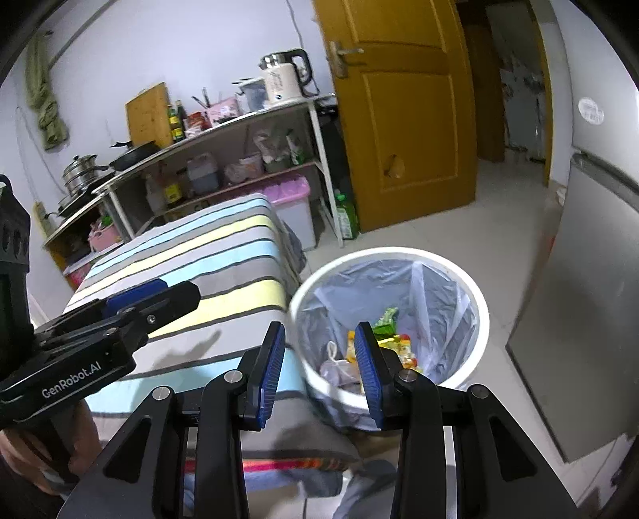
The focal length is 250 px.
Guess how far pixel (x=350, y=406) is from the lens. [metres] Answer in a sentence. From where the picture was taken, pixel (x=350, y=406) is about 0.192 metres away.
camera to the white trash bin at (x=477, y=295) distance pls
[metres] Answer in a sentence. The camera is separated from the white trash bin at (x=477, y=295) by 0.252 metres.
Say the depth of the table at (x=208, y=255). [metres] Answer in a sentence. The camera sees the table at (x=208, y=255) at a depth of 0.381 metres.
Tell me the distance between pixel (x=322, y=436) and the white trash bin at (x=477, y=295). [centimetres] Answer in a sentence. The distance of pixel (x=322, y=436) from the white trash bin at (x=477, y=295) is about 23.4 centimetres.
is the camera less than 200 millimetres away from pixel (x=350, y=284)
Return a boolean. false
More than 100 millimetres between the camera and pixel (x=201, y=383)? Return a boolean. true
